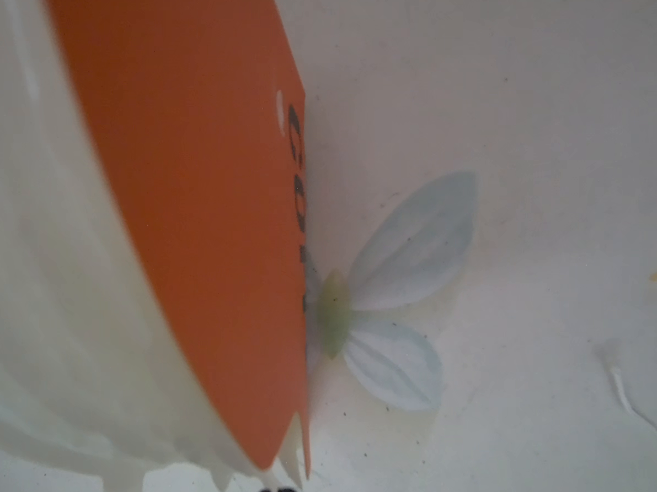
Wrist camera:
Tell me if point (502, 278) is beyond 10 centimetres from the camera. True or false? true
Depth to point (384, 165), please. A rough figure will do. Say it as you would aloud. fifteen centimetres
How far is point (596, 385) from where the picture was taken? A rough figure will do. Say it as you would aloud. fifteen centimetres
Depth reading at point (566, 122)? A rough figure will do. Say it as you would aloud. sixteen centimetres
Give me the range from the camera to point (468, 479). A rough figure will do. Say it as you would aloud. fifteen centimetres
Given 29 centimetres, is point (571, 66) nearer the camera than that? True or false? true
